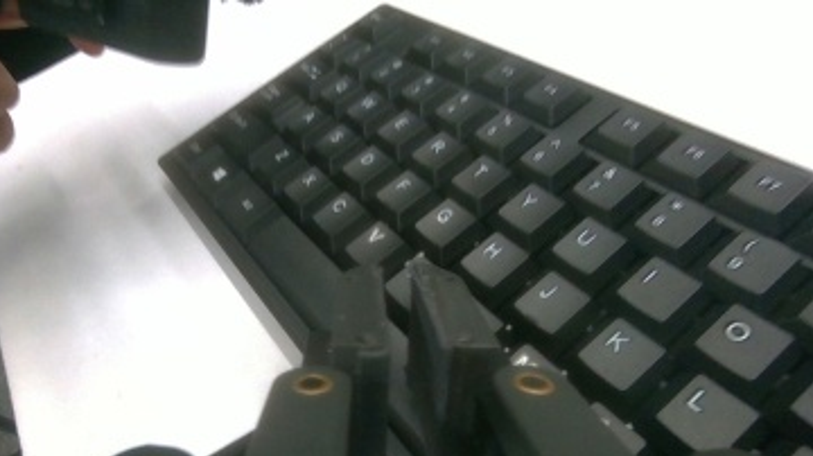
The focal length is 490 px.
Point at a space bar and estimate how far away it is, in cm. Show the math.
Position in the image: (303, 274)
Endpoints: (276, 285), (329, 260)
Size in pixels = sqrt((329 - 276)**2 + (285 - 260)**2) = 59 px
True size ~ 1.8 cm
Distance = focal length * true size / size in pixels = 490 * 1.8 / 59 = 14.9 cm
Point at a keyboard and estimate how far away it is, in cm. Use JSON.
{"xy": [628, 235], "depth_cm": 12.7}
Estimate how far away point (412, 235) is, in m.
0.145
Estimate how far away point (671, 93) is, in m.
0.177
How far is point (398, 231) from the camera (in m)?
0.149
